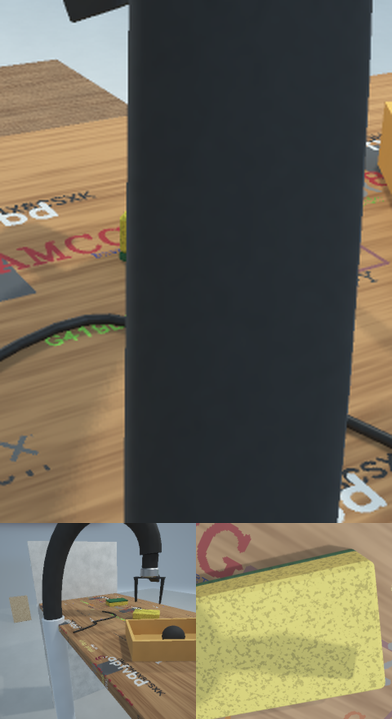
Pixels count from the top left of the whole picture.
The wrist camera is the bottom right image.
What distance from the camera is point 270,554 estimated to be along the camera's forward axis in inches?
5.51

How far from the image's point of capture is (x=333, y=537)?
0.138 meters

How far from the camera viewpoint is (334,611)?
12.0 cm

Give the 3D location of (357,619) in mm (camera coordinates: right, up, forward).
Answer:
(27, 1, 122)

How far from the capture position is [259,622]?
0.121 meters

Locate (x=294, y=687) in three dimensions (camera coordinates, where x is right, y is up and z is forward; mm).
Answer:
(0, -32, 135)

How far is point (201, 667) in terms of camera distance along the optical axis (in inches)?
5.05

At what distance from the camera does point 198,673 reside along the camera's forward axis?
13.0 cm

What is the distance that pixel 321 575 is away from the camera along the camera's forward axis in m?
0.114

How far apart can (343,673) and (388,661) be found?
0.160ft

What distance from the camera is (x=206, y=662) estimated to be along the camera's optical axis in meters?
0.127

